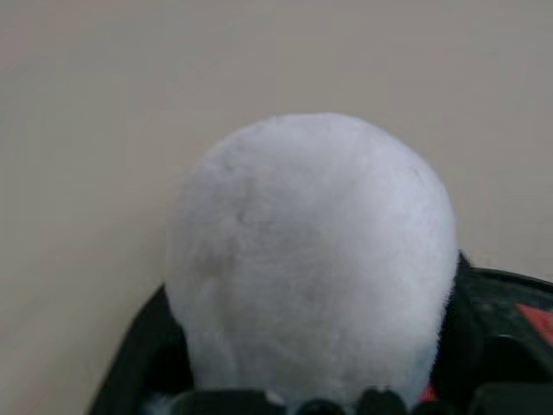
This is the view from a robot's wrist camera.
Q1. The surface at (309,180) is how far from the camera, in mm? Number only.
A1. 61

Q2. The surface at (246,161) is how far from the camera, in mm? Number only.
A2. 63

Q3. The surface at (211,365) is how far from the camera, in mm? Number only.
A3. 60

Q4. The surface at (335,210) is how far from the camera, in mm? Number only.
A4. 59

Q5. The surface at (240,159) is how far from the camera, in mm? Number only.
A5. 63

